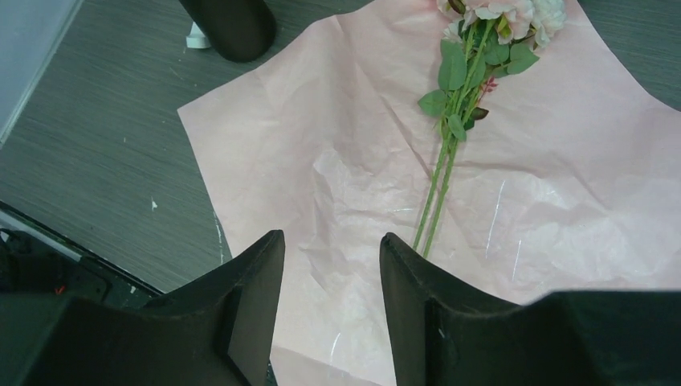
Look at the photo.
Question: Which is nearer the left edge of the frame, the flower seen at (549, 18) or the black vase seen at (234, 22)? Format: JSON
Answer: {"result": "the black vase"}

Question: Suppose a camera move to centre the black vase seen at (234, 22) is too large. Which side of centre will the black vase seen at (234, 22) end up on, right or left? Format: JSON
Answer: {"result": "right"}

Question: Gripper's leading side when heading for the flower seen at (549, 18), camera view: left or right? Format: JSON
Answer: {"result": "right"}

